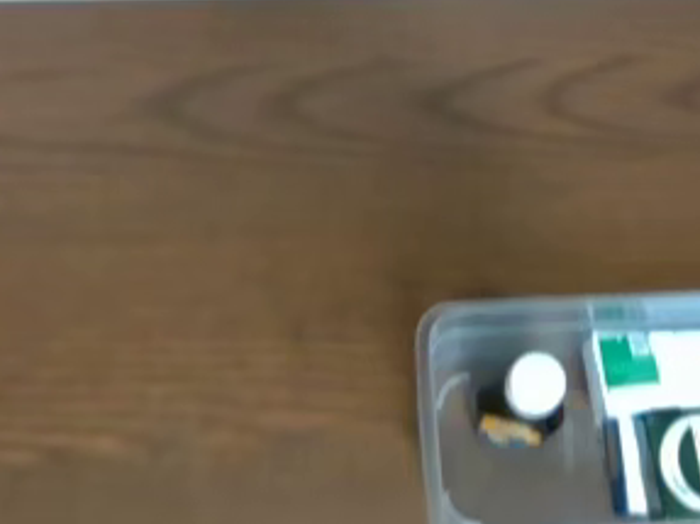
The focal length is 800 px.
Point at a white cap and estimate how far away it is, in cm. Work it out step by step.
Location: (535, 376)
Edges: (535, 352), (535, 417)
Apparent size = 417 - 352 = 65 px
Physical size ≈ 3.5 cm
Depth = focal length * physical size / apparent size = 800 * 3.5 / 65 = 43.1 cm
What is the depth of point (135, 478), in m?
0.489
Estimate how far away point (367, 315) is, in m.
0.543
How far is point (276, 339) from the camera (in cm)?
53.0
